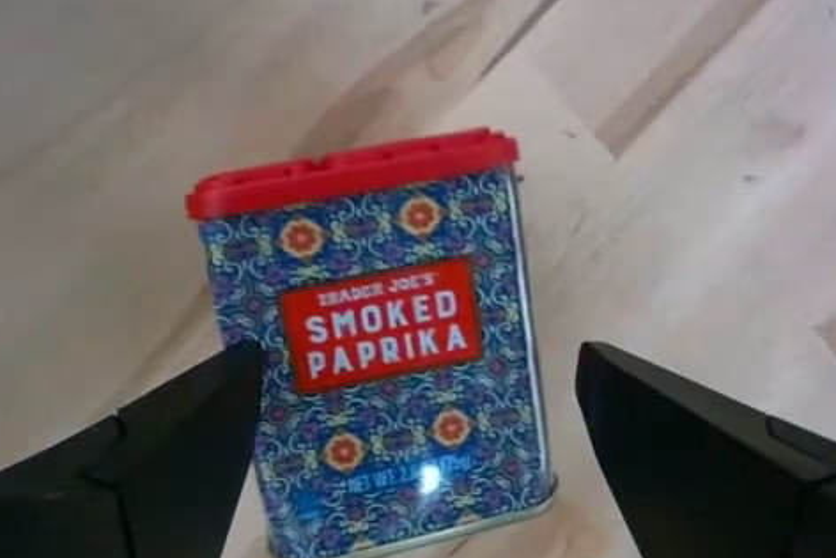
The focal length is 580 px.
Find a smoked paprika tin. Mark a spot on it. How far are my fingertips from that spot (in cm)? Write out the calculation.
Where the fingertips would meet: at (426, 365), depth ~ 11.0 cm
Smoked paprika tin: at (365, 259), depth ~ 10.9 cm
Ahead = object depth - fingertip depth = 10.9 - 11.0 = -0.1 cm
Right of the fingertips ~ -1.2 cm
Down from the fingertips ~ -2.0 cm
Distance = sqrt(ahead**2 + right**2 + down**2) = sqrt((-0.1)**2 + (-1.2)**2 + (-2.0)**2) = 2.3 cm
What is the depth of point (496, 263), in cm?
11.3
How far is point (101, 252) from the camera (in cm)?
14.5
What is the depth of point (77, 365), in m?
0.148
